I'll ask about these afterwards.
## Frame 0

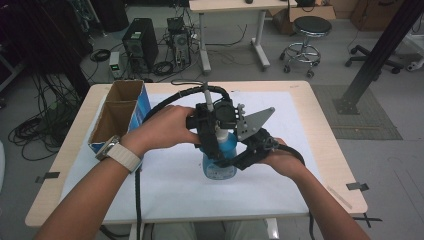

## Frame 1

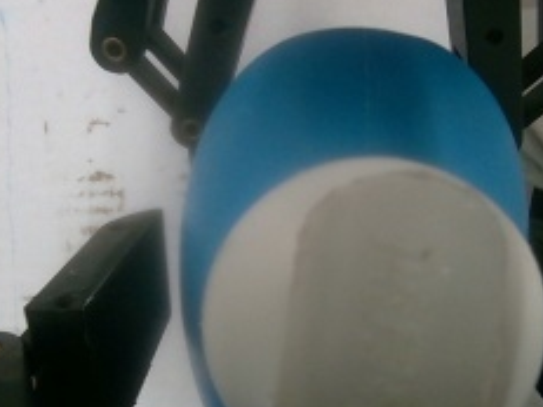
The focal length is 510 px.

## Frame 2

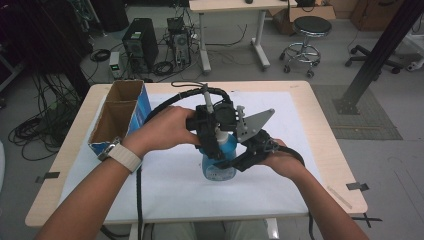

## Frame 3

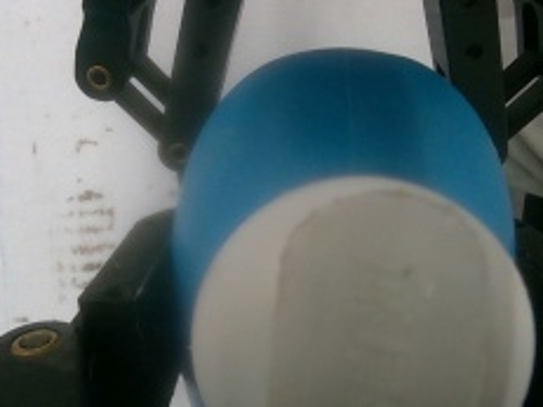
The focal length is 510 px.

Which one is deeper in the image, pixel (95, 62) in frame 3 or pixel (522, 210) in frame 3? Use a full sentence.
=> Of pixel (522, 210) in frame 3 and pixel (95, 62) in frame 3, the one sitting further away is pixel (522, 210) in frame 3.
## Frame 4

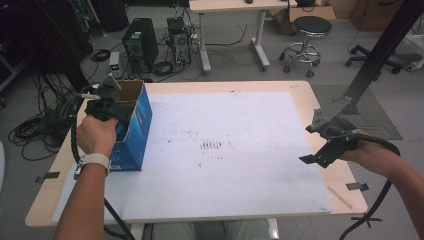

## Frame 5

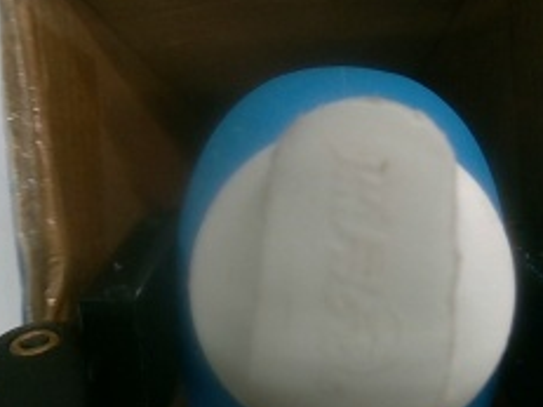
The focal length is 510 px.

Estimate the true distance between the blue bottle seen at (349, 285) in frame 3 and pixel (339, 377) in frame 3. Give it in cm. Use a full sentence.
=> Between the blue bottle seen at (349, 285) in frame 3 and pixel (339, 377) in frame 3, the distance is 1.3 cm.
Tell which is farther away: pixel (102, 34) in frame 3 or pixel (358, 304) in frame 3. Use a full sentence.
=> Of pixel (102, 34) in frame 3 and pixel (358, 304) in frame 3, the more distant from the viewpoint is pixel (102, 34) in frame 3.
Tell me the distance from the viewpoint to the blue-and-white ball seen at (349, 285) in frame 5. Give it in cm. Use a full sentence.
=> The blue-and-white ball seen at (349, 285) in frame 5 has a depth from the camera of 6.6 cm.
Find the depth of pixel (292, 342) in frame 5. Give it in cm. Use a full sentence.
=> Along the camera's viewing axis, pixel (292, 342) in frame 5 is 6.6 cm out.
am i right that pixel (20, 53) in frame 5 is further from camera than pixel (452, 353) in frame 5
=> yes
